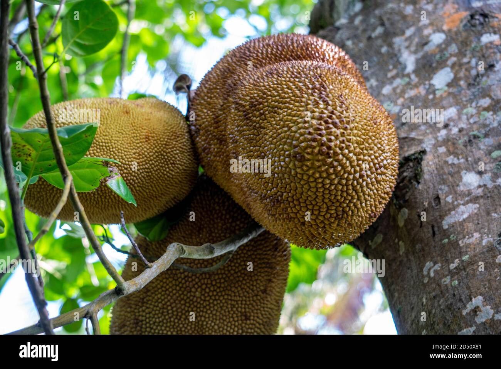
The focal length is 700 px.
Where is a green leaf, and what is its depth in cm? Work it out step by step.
Location: (41, 147)
Edges: (12, 155), (93, 137)
Apparent size = √((93 - 12)² + (155 - 137)²) = 83 px
Physical size ≈ 11.1 cm
Distance from the camera = focal length · physical size / apparent size = 700 · 11.1 / 83 = 93.6 cm
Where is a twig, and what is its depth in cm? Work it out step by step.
Location: (151, 275)
Edges: (11, 333), (257, 224)
Apparent size = √((257 - 11)² + (333 - 224)²) = 269 px
Physical size ≈ 34.2 cm
Distance from the camera = focal length · physical size / apparent size = 700 · 34.2 / 269 = 89.0 cm
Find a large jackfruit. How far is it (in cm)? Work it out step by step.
Location: (297, 138)
Edges: (226, 56), (369, 224)
Apparent size = √((369 - 226)² + (224 - 56)²) = 221 px
Physical size ≈ 31.3 cm
Distance from the camera = focal length · physical size / apparent size = 700 · 31.3 / 221 = 99.1 cm
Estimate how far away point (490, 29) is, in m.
1.185
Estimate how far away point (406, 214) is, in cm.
106.0
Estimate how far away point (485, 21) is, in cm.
119.9
